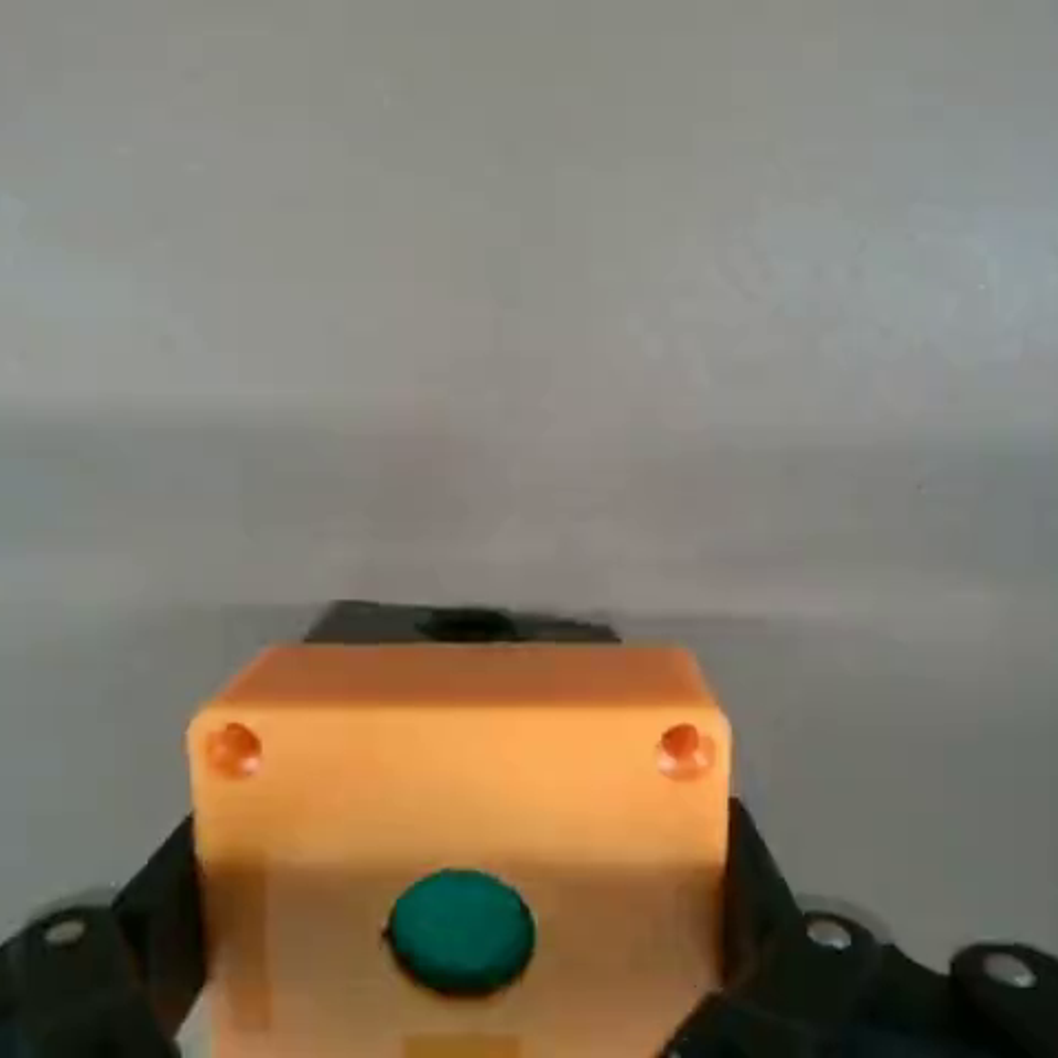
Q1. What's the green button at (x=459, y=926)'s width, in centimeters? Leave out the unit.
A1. 2.0

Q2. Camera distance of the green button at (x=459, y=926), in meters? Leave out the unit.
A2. 0.124

